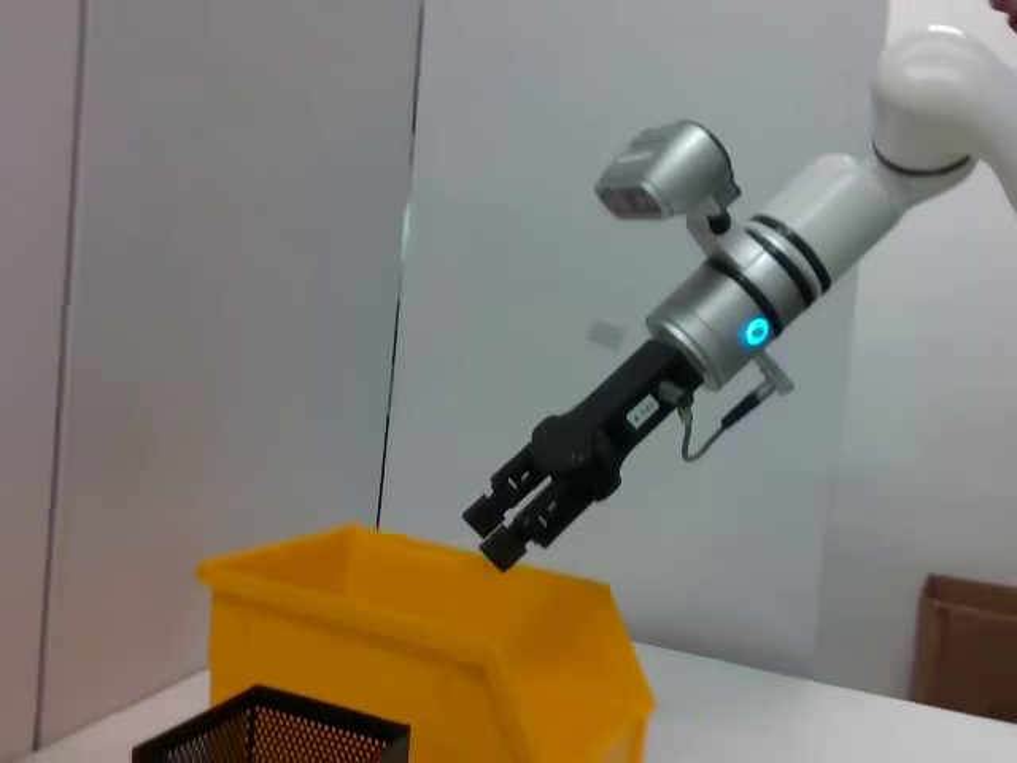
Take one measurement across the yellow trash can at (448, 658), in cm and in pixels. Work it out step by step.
True span: about 24.4 cm
Edge pixels: (214, 602), (652, 708)
Span in the image = sqrt((652 - 214)^2 + (708 - 602)^2) = 451 px
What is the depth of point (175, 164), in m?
0.598
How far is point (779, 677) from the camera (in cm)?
78.5
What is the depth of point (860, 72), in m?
0.781
